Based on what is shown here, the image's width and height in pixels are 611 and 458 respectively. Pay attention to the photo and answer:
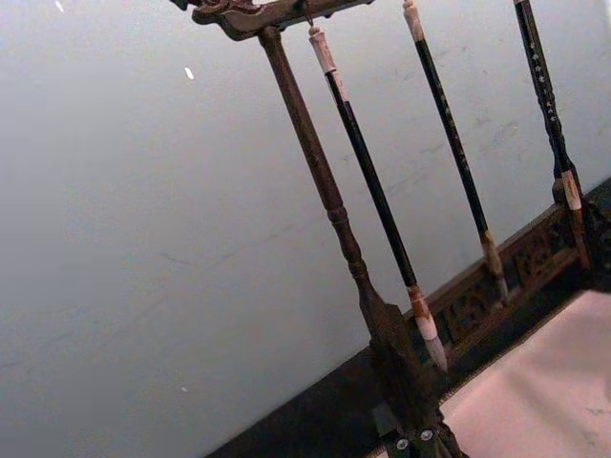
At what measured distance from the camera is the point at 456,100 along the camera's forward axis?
17.14 inches

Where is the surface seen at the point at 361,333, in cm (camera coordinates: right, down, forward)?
(6.5, 13.3, 45.3)

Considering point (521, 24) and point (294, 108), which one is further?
point (521, 24)

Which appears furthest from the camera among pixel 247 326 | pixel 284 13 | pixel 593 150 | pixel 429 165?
pixel 593 150

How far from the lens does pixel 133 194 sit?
334 millimetres

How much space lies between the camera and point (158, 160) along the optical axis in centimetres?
33.6

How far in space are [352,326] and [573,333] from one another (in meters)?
0.220

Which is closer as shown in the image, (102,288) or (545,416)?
(545,416)

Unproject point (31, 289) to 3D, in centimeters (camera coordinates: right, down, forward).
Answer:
(-24.0, 5.8, 32.3)

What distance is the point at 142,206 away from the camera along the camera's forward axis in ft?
1.113

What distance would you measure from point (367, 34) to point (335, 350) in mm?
349

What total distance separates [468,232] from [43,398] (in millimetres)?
494

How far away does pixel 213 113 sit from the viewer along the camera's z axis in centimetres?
34.4

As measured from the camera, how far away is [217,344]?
0.393m

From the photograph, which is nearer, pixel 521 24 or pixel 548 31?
pixel 521 24

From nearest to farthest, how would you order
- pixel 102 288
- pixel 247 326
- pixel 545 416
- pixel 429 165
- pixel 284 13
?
pixel 284 13 < pixel 545 416 < pixel 102 288 < pixel 247 326 < pixel 429 165

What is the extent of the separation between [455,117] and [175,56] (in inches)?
12.26

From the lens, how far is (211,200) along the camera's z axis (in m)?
0.360

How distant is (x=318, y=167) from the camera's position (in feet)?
0.746

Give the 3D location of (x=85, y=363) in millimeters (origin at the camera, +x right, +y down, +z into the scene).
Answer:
(-209, 132, 352)

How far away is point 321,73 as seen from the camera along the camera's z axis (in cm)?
37.2

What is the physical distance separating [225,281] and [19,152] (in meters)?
0.206

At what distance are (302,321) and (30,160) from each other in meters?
0.297
